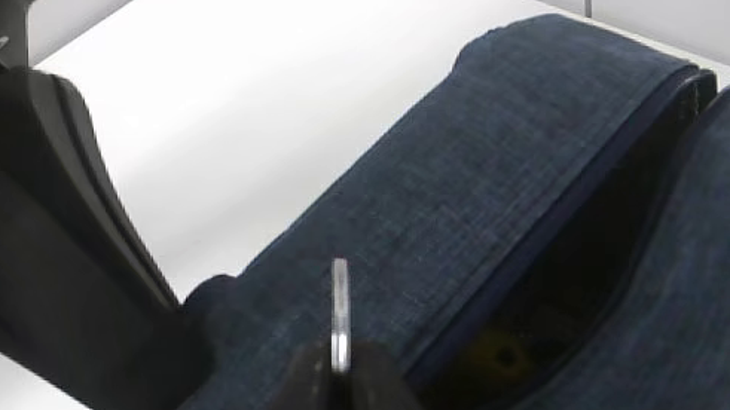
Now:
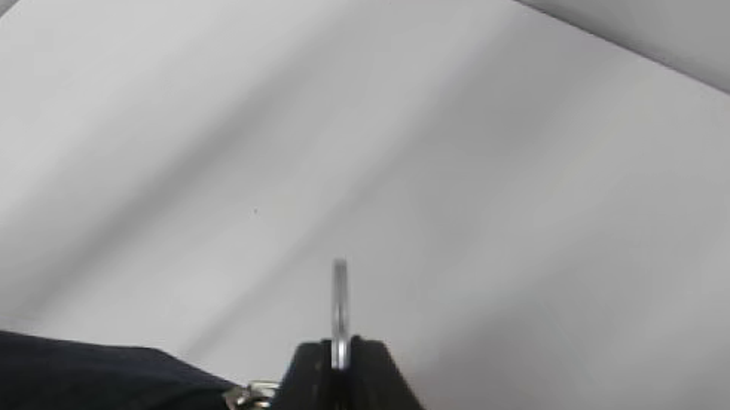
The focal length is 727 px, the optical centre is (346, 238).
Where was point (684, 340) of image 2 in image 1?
out of view
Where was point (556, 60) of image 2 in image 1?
hidden
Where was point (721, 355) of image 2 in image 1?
out of view
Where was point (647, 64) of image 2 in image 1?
out of view
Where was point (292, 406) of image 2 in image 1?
on the gripper
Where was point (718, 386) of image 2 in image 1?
out of view
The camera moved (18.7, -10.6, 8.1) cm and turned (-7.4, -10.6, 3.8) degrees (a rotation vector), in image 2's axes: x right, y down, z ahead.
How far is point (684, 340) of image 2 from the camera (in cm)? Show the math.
In image 1: out of view, so can't triangulate
Estimated depth ≈ 24.6 cm
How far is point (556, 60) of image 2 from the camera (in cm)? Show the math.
In image 1: hidden, so can't triangulate
Estimated depth ≈ 33.8 cm
